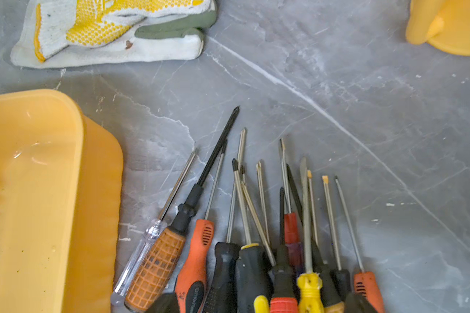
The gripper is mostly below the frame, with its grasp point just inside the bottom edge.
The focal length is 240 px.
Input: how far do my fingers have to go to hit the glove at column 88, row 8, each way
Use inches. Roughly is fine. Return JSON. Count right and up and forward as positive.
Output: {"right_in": -8, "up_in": 5, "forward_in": 10}
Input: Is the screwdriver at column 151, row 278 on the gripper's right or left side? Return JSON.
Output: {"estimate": "left"}
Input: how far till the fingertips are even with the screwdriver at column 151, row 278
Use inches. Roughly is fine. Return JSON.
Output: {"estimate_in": 3}
